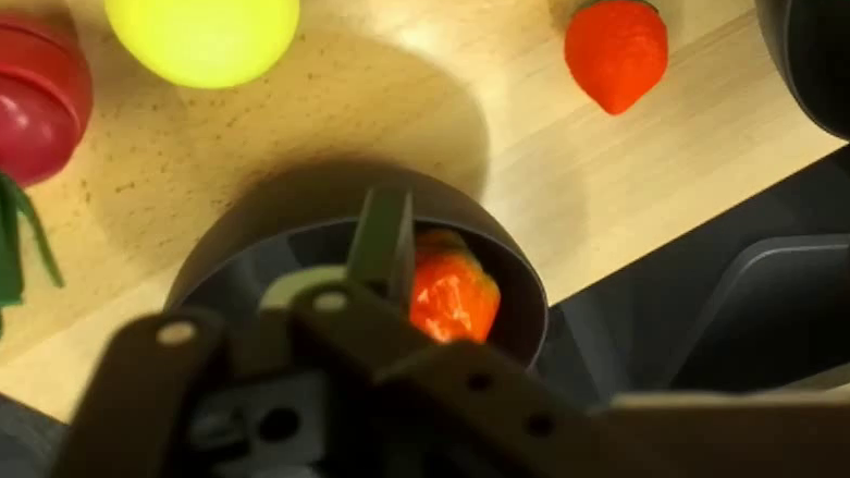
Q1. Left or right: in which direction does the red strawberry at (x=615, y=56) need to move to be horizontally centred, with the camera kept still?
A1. left

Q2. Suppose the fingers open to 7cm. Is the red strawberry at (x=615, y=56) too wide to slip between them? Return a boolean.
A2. false

